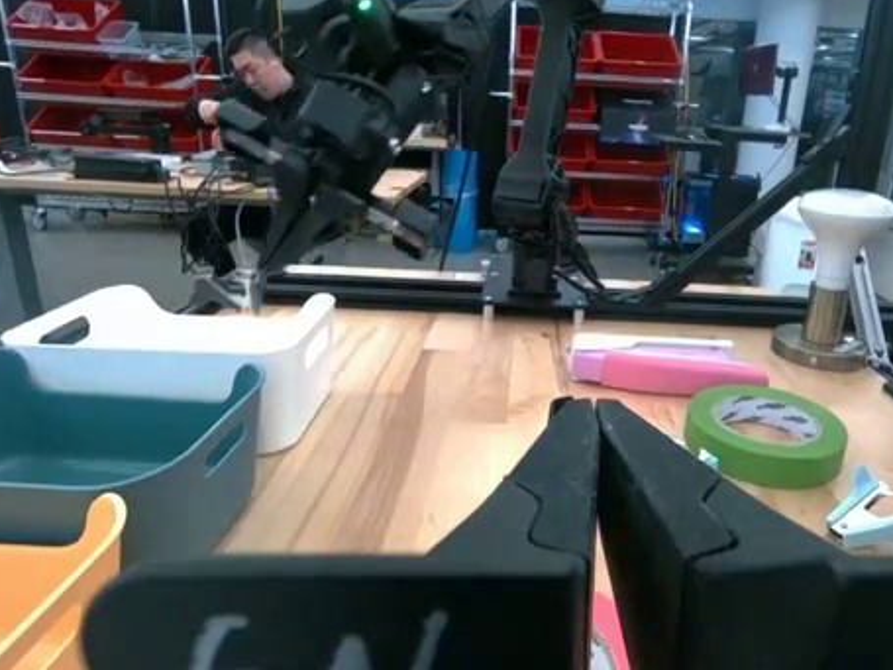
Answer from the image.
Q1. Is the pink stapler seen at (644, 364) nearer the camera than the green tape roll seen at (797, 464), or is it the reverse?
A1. the green tape roll

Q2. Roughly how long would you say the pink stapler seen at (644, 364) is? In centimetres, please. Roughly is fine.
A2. 17 cm

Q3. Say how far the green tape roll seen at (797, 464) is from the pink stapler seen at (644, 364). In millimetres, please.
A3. 169 mm

